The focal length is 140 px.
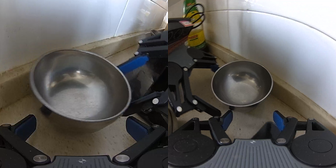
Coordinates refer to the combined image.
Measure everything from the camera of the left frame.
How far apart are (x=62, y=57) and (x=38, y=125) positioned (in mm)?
92

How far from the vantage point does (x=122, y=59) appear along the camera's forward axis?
1.061 ft

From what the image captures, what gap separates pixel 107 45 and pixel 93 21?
2.86 inches

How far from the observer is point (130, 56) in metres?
0.346

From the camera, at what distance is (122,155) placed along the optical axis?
0.203ft

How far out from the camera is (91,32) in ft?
0.731

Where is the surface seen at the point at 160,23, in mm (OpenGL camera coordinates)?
(380, 300, -566)

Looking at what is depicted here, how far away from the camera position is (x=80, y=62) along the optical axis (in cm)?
18.6

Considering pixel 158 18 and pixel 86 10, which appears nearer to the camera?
pixel 86 10

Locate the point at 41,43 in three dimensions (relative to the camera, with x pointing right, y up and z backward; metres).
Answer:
(-0.052, 0.049, -0.159)

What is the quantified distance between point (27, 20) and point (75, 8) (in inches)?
2.73

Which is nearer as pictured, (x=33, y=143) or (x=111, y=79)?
(x=33, y=143)

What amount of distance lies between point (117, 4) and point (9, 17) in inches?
7.80

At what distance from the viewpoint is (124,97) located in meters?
0.166

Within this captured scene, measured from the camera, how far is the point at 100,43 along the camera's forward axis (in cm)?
25.8

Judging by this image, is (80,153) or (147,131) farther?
(80,153)

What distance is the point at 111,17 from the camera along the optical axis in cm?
24.0

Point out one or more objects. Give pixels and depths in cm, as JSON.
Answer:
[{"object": "steel bowl", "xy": [80, 87], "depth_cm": 18.6}]
